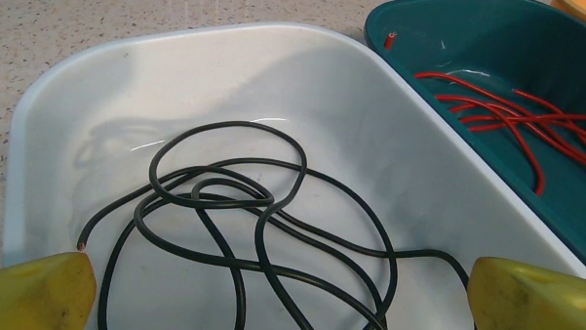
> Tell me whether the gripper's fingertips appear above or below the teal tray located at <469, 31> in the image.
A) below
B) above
A) below
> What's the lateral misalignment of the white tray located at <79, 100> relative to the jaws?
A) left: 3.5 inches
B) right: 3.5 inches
A) left: 3.5 inches
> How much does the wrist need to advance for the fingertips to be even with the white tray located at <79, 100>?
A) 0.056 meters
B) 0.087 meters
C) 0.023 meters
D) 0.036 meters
B) 0.087 meters
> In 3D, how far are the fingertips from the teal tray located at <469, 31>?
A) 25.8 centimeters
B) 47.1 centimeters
A) 25.8 centimeters
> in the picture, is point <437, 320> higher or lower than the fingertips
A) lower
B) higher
A) lower
